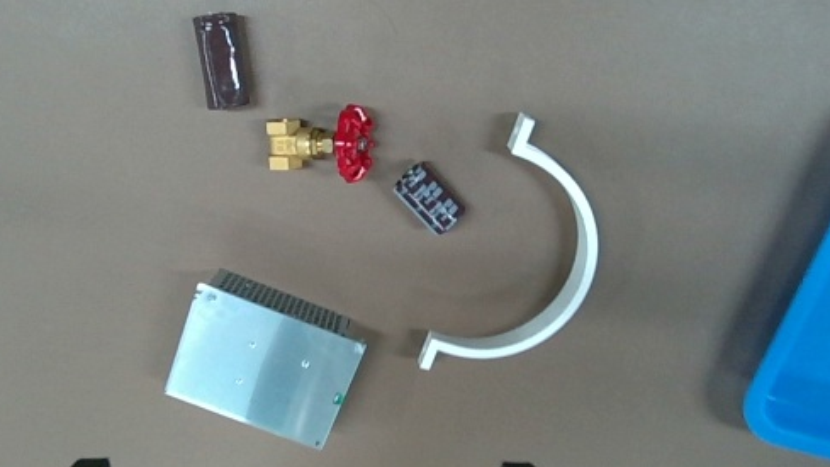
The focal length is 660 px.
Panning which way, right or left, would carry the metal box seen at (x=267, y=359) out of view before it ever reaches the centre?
Right

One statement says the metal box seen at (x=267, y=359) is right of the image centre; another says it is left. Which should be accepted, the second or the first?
The second

